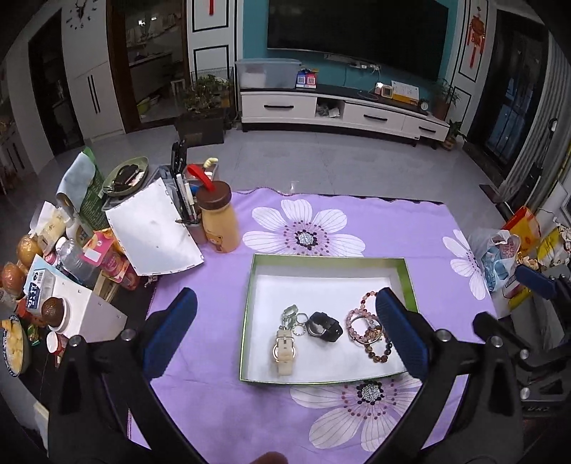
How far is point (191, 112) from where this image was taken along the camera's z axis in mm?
1578

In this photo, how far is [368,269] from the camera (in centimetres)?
38.9

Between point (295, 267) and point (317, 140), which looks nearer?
point (295, 267)

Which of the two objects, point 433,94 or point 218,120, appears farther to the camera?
point 433,94

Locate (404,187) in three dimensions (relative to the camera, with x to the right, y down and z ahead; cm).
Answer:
(85.8, -27.7, 140.1)

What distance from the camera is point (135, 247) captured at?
33.0 centimetres

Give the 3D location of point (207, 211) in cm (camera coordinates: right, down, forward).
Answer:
(-13.7, -2.6, 36.6)

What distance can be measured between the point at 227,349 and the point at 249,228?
266 millimetres

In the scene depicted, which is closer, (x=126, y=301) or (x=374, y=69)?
(x=126, y=301)

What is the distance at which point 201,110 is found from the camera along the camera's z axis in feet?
5.21

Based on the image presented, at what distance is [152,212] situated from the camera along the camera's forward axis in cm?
39.0

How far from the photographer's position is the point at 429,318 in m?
0.35

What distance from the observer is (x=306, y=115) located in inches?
64.72

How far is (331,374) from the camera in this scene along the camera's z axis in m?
0.29

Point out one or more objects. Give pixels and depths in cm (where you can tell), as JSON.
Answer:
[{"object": "white sheet", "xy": [153, 232], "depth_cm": 38.0}, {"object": "green-rimmed box", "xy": [250, 286], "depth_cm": 33.0}, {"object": "yellow bear bottle", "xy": [218, 221], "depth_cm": 38.2}, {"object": "plastic bag", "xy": [500, 257]}, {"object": "black watch", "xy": [325, 327], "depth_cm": 29.3}, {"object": "beige watch", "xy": [284, 352], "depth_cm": 26.8}]

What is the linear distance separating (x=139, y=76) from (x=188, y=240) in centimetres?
303.3

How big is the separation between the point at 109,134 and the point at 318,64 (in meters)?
2.42

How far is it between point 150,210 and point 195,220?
0.10 metres
